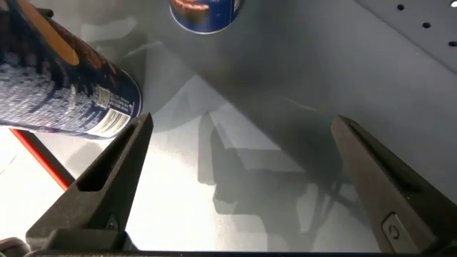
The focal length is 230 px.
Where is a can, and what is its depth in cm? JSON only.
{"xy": [203, 16], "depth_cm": 20.3}
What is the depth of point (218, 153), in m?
0.207
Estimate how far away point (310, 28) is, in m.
0.224
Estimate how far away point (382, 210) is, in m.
0.082
